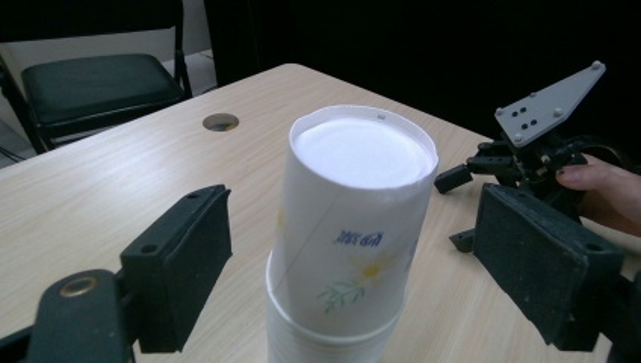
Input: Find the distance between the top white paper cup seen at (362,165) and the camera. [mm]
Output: 114
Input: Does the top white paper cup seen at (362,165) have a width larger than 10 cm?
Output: no
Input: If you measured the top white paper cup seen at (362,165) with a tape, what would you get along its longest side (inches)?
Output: 3.8
